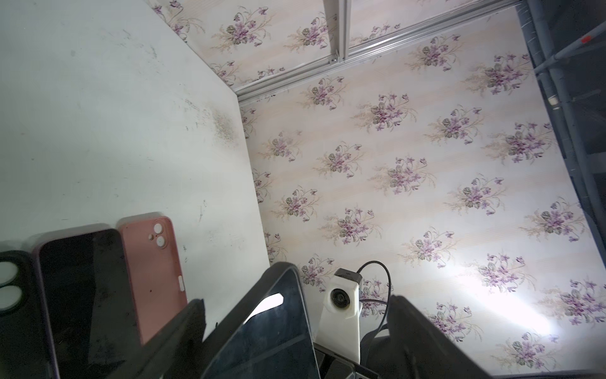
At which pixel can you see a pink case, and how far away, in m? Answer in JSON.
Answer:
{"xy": [150, 272], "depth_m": 0.280}

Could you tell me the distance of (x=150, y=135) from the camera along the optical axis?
1.098 feet

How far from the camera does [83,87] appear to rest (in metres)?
0.253

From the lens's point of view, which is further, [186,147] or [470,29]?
[470,29]

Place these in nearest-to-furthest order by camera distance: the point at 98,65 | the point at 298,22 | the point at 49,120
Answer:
1. the point at 49,120
2. the point at 98,65
3. the point at 298,22

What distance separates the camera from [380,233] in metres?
0.722

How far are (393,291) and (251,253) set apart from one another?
0.483 m

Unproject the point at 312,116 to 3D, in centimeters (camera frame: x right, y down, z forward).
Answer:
(4.9, -24.3, 77.9)

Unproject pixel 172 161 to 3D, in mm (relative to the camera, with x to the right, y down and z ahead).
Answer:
(-220, -41, 370)

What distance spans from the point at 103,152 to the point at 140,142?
0.196ft

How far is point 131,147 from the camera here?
29.7 centimetres

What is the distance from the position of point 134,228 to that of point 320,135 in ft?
2.031

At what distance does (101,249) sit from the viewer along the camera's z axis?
22.5 centimetres

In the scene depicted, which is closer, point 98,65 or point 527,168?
point 98,65

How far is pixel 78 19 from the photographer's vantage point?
0.267 meters

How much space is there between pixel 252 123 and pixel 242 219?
1.294ft

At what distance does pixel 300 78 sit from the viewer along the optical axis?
77.0 cm

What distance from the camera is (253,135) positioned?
813mm
